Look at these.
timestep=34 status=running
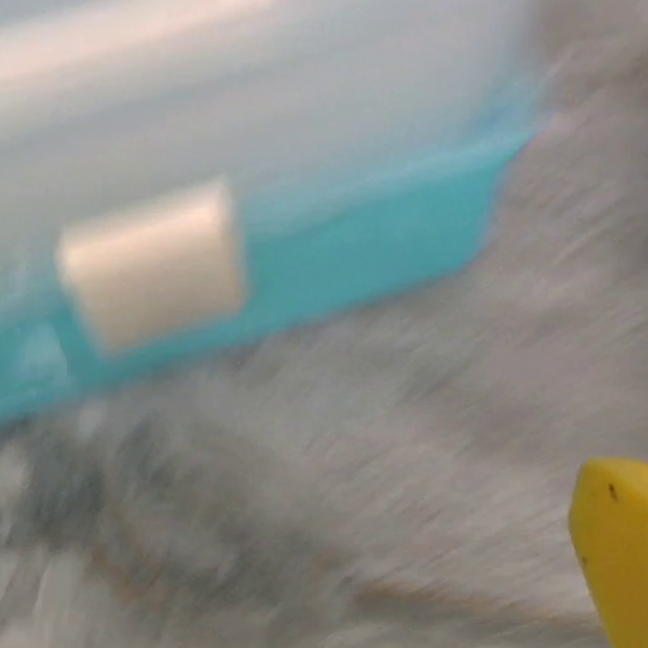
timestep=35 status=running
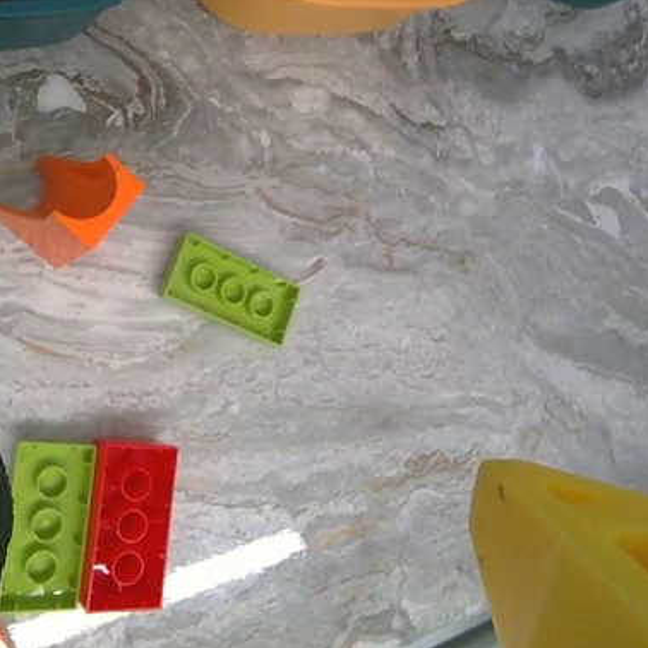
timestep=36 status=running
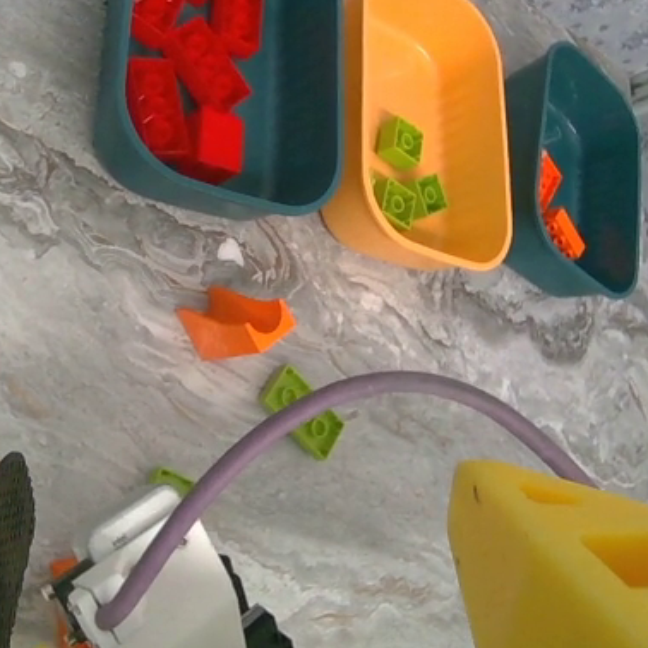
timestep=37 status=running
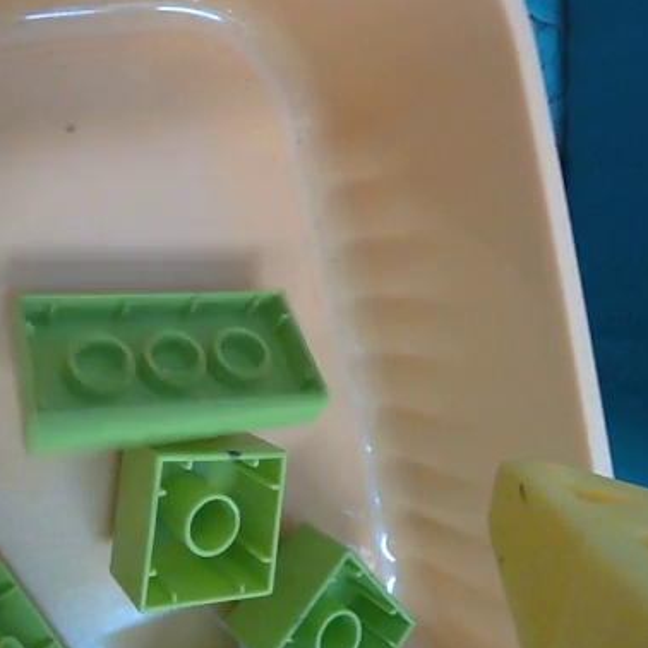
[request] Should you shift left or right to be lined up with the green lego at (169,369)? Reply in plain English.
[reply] Left.
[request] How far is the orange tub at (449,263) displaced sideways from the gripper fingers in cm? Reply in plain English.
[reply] 5.2 centimeters to the right to line up with the orange tub at (449,263).
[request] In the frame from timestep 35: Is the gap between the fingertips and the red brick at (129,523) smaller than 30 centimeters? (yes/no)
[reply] Yes
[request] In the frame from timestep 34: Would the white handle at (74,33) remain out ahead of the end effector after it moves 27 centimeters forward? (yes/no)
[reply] No
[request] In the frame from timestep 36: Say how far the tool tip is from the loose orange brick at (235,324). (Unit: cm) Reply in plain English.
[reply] 30.3 centimeters away.
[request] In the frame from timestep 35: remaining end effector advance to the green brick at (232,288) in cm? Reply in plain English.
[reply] Approximately 20.8 centimeters.
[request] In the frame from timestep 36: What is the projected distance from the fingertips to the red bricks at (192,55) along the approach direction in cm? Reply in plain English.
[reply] Around 39.4 centimeters to go.
